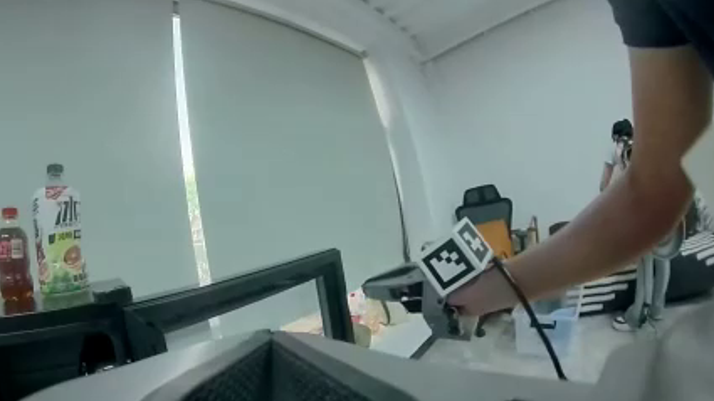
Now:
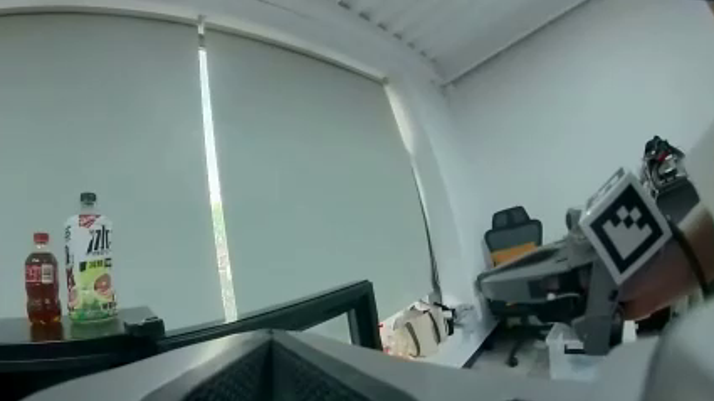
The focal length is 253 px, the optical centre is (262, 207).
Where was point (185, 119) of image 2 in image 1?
[157, 89]
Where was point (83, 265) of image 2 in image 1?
[51, 238]
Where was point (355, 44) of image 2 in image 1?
[335, 16]
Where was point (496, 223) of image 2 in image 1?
[467, 200]
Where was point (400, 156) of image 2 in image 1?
[375, 130]
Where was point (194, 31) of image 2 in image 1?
out of view
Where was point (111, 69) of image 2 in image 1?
[80, 37]
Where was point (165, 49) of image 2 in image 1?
[138, 17]
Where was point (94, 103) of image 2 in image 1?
[63, 73]
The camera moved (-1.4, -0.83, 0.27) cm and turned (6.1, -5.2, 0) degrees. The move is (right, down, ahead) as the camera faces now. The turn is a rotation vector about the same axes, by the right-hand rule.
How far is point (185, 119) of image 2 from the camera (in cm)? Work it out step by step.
Same point in image 1: (157, 89)
Lens distortion: too large to triangulate
Estimated depth ≈ 118.3 cm
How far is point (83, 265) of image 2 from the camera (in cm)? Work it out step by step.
Same point in image 1: (51, 238)
Lens distortion: too large to triangulate
Estimated depth ≈ 36.5 cm
